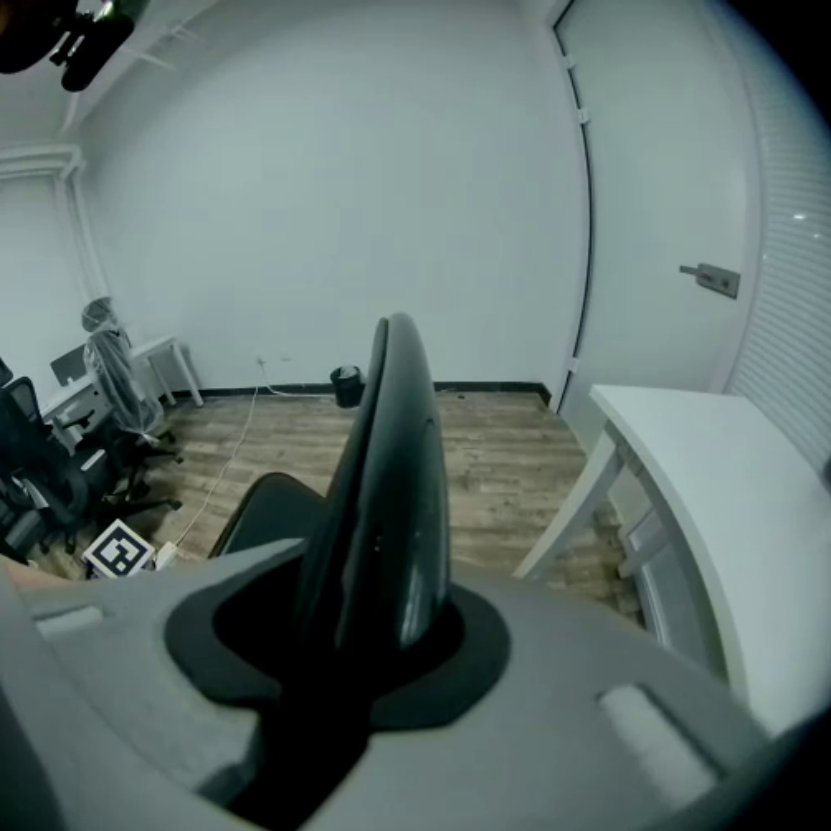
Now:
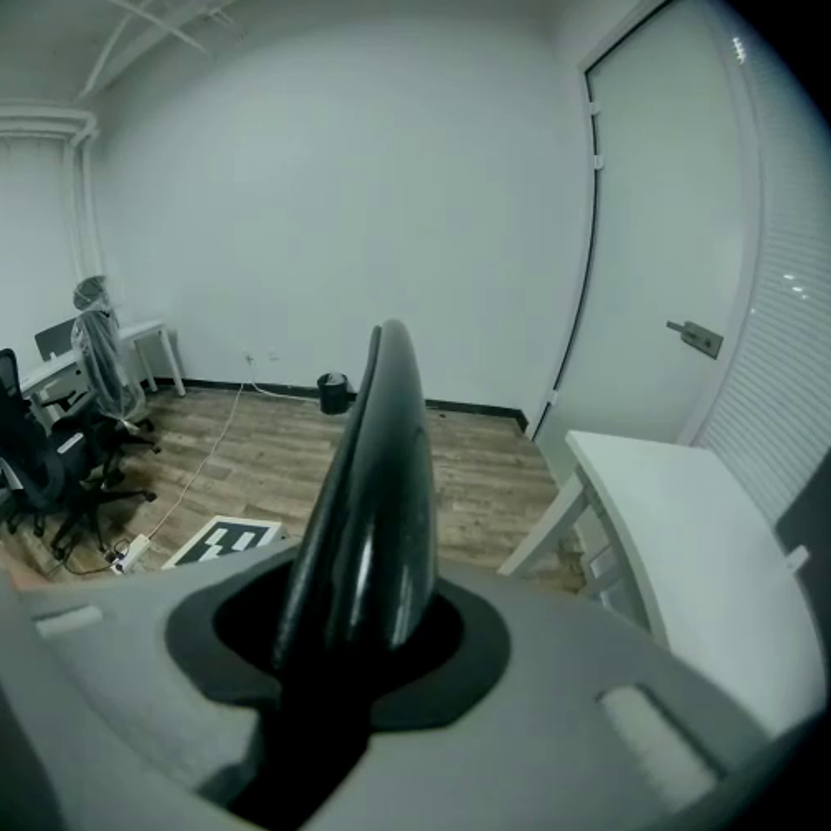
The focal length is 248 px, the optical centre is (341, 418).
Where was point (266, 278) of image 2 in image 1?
[268, 280]
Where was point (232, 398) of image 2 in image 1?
[248, 403]
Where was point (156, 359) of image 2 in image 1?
[171, 373]
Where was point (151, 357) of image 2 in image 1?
[165, 372]
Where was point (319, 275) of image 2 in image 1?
[319, 269]
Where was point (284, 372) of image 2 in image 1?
[298, 371]
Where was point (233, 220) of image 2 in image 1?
[228, 228]
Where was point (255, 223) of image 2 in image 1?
[249, 228]
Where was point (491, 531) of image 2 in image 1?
[522, 510]
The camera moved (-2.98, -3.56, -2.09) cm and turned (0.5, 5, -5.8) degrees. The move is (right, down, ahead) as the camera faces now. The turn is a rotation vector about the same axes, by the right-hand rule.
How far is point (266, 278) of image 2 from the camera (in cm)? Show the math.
Same point in image 1: (268, 280)
Lens distortion: too large to triangulate
Depth by eye: about 159.4 cm
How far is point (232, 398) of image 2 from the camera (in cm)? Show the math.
Same point in image 1: (248, 403)
Lens distortion: small
With the camera's turn undone = (248, 403) rotated by (-0.5, -5, 5.8) degrees = (225, 394)
Disparity in x = 225 - 232 = -7 px, too small to triangulate
Depth by eye: about 211.7 cm
